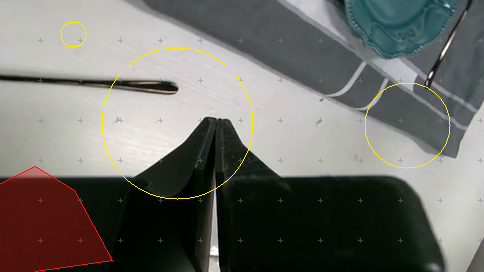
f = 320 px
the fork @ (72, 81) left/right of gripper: left
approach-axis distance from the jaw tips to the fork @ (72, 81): 7.7 centimeters
